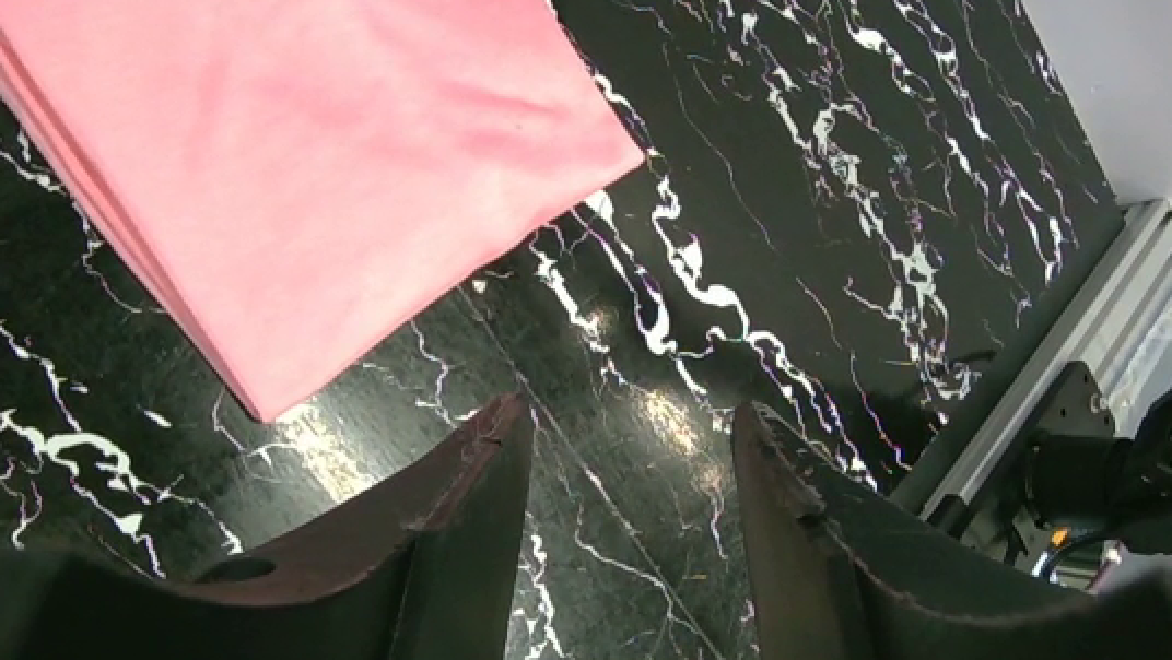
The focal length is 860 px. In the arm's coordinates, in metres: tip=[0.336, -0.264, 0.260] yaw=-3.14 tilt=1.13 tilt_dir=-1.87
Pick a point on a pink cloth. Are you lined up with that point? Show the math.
Pink cloth: pixel (305, 119)
Going straight down, the gripper lands at: (322, 444)
Offset right in the image ~ -0.022 m
Offset up in the image ~ 0.128 m
Image right, in the arm's axes = (cos(yaw), sin(yaw)) = (cos(-3.14), sin(-3.14)) = (-1.000, -0.002)
Image up, in the arm's axes = (-sin(yaw), cos(yaw)) = (0.002, -1.000)
Move = offset right * image right + offset up * image up = -0.022 * (-1.000, -0.002) + 0.128 * (0.002, -1.000) = (0.022, -0.128) m
Target = tip + move = (0.336, -0.264) + (0.022, -0.128) = (0.358, -0.392) m
Distance to move = sqrt(0.022**2 + (-0.128)**2) = 0.130 m
Lined up (within 0.02 m)? 0.130 >= 0.02, so no
